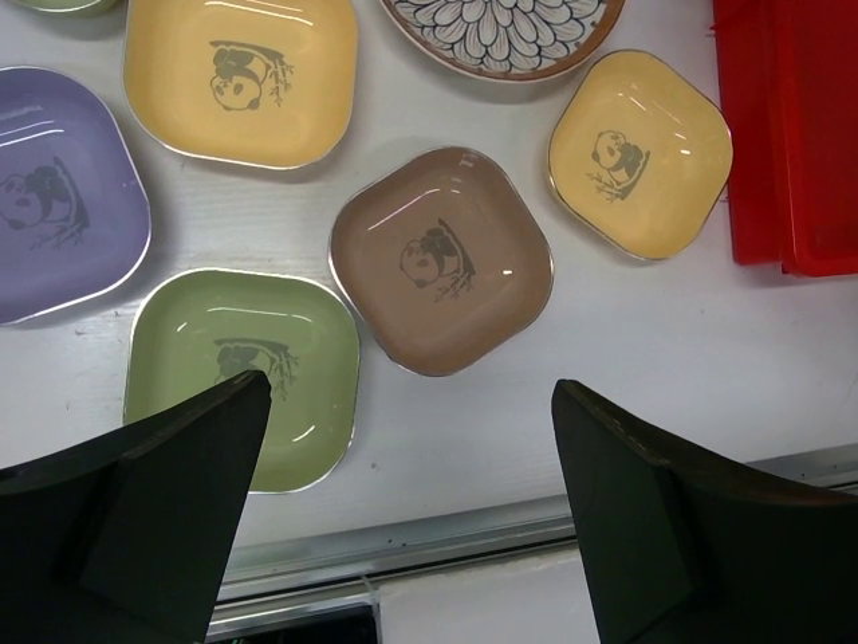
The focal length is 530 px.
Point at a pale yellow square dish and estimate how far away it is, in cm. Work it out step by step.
Pixel: (641, 146)
Opposite edges: (568, 106), (713, 202)
Apparent size = √((713 - 568)² + (202 - 106)²) = 174 px
Real size ≈ 13.9 cm
Depth = focal length · real size / apparent size = 530 · 13.9 / 174 = 42.3 cm
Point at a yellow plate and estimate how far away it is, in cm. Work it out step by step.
Pixel: (243, 81)
Opposite edges: (125, 84), (353, 84)
Apparent size = 353 - 125 = 228 px
Real size ≈ 14.3 cm
Depth = focal length · real size / apparent size = 530 · 14.3 / 228 = 33.2 cm
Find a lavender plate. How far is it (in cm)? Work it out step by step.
Pixel: (75, 224)
Opposite edges: (75, 82), (75, 302)
Apparent size = 302 - 82 = 220 px
Real size ≈ 13.4 cm
Depth = focal length · real size / apparent size = 530 · 13.4 / 220 = 32.3 cm
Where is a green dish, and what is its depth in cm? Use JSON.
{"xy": [212, 325], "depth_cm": 36.2}
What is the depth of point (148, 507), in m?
0.09
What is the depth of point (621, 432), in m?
0.10
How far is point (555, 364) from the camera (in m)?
0.42
